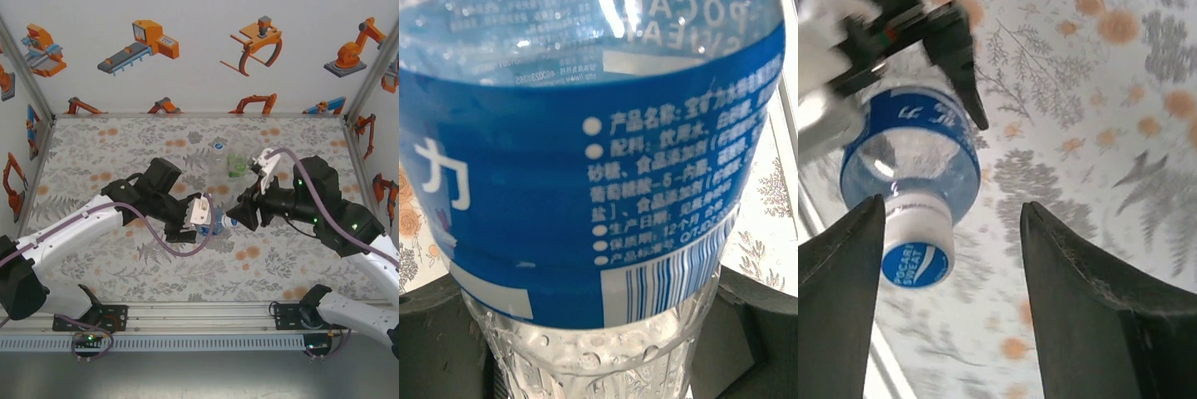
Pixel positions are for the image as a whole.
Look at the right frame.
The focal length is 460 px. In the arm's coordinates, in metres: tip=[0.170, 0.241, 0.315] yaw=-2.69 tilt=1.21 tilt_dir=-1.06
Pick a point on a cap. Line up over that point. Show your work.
Cap: pixel (918, 239)
Going straight down, the gripper lands at: (1011, 274)
Gap right in the picture ≈ -0.016 m
Gap up in the picture ≈ -0.008 m, after correcting for the viewing angle (in raw pixels, the point is above the landing spot)
Picture right, in the arm's axes = (cos(yaw), sin(yaw)) = (cos(-2.69), sin(-2.69)) = (-0.900, -0.436)
Picture up, in the arm's axes = (-sin(yaw), cos(yaw)) = (0.436, -0.900)
Move = gap right × picture right + gap up × picture up = -0.016 × (-0.900, -0.436) + (-0.008) × (0.436, -0.900) = (0.011, 0.014) m
New position = tip + move = (0.170, 0.241) + (0.011, 0.014) = (0.181, 0.255) m
Distance to move = √(0.011² + 0.014²) = 0.018 m
Lined up to begin with (within 0.02 m)? 0.018 < 0.02, so yes
